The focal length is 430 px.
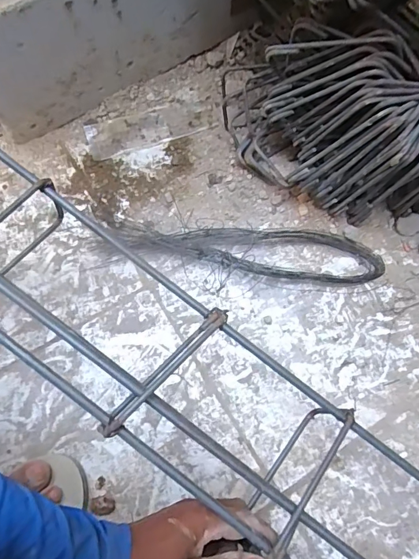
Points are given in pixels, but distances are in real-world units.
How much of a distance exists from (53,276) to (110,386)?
0.173 meters

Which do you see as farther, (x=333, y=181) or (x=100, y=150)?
(x=100, y=150)

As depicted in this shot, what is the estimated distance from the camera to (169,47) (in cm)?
65.2

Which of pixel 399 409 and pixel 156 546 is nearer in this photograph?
pixel 156 546

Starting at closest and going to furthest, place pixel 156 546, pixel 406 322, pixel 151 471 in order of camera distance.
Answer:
pixel 156 546 < pixel 151 471 < pixel 406 322

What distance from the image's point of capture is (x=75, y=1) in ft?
1.676

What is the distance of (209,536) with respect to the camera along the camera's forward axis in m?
0.342

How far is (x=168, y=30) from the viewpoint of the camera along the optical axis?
2.044ft

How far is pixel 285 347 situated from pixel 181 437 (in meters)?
0.169

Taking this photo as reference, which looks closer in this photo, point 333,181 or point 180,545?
point 180,545

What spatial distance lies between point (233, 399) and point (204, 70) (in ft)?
1.700

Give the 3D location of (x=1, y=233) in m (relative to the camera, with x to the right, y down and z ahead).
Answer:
(-0.295, -0.066, 0.611)

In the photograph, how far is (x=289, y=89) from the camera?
0.535 m

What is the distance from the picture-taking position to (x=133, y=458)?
0.509 m

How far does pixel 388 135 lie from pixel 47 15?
0.416m

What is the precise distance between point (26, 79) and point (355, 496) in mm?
658

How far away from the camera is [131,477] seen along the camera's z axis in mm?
502

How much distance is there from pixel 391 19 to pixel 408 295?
1.061 ft

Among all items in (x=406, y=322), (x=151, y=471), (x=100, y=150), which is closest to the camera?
(x=151, y=471)

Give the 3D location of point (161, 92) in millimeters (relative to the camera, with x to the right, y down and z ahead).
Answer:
(-77, -298, 687)

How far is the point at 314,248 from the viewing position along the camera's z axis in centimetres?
59.4

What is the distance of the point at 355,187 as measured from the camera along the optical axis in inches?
21.18

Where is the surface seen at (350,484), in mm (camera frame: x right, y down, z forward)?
(162, 235, 495)
